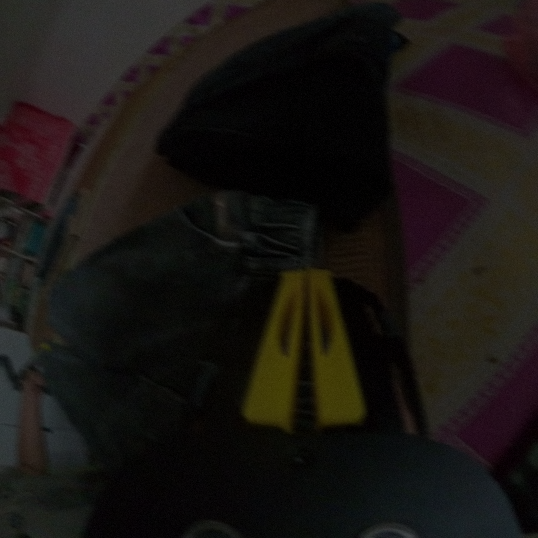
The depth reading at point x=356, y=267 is 8.8 inches.
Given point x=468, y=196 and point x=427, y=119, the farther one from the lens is point x=427, y=119.
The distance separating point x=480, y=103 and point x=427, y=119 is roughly 3.2 inches.
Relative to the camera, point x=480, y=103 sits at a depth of 7.3 inches.
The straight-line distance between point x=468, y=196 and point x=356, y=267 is 5.2 inches.
